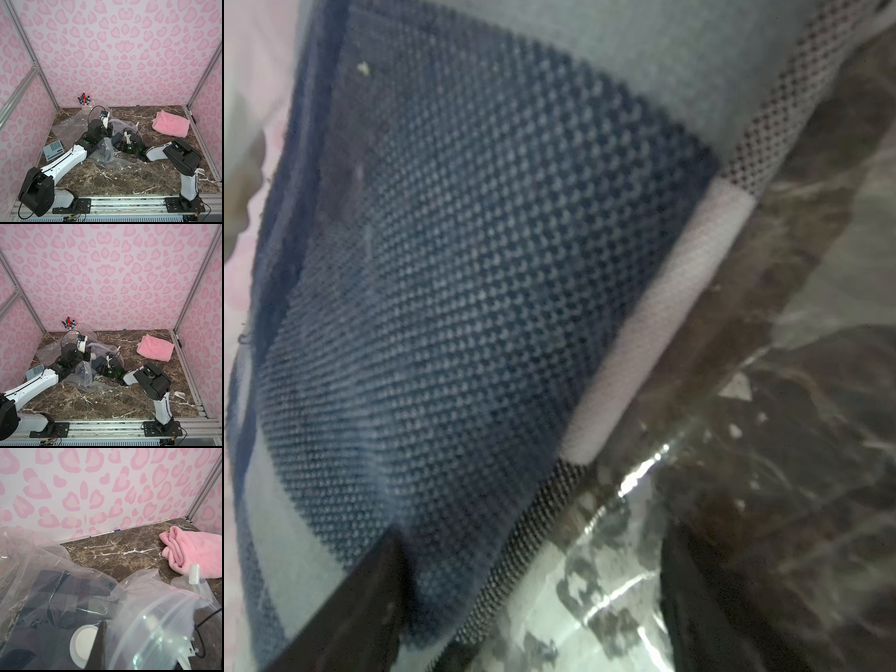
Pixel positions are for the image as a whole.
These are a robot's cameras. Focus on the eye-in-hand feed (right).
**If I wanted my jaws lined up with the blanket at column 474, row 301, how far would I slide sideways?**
My estimate is 0.010 m left.

